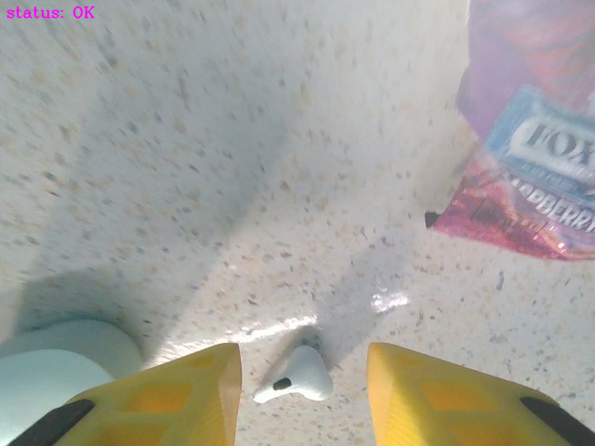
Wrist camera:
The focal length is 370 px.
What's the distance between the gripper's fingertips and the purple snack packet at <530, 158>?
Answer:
Approximately 8 centimeters.
